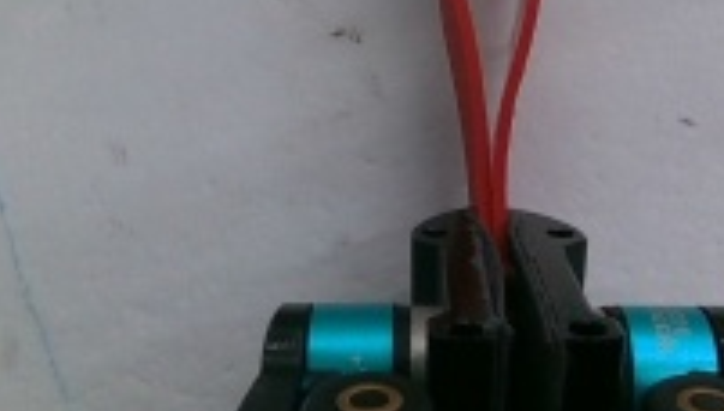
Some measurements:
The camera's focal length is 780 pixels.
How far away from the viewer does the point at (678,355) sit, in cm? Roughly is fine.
Estimated at 8 cm.
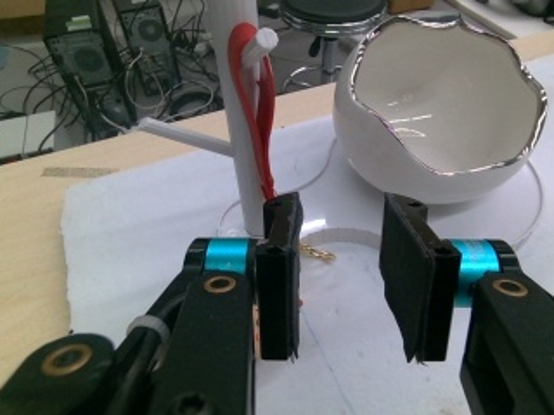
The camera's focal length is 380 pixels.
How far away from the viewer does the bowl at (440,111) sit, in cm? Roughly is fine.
Estimated at 29 cm.
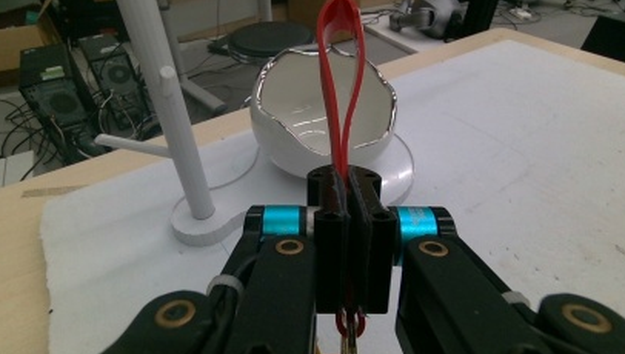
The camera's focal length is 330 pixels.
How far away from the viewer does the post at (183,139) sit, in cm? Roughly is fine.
Estimated at 24 cm.
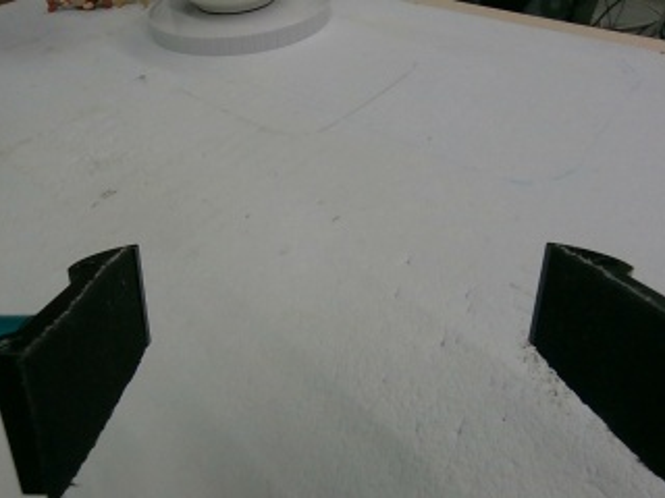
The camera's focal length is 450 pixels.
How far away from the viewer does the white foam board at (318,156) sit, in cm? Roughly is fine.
Estimated at 25 cm.
